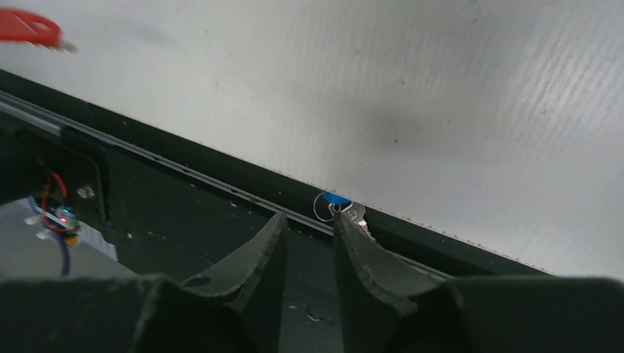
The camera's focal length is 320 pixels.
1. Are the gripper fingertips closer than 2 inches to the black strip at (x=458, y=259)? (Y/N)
N
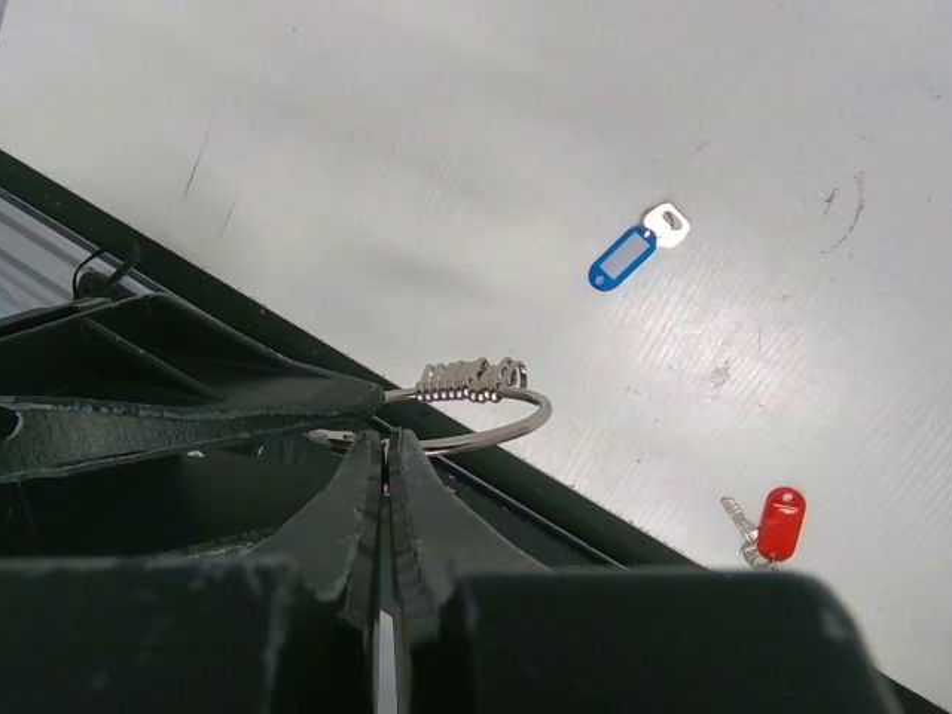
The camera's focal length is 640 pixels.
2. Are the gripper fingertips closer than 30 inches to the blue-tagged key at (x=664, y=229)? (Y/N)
Y
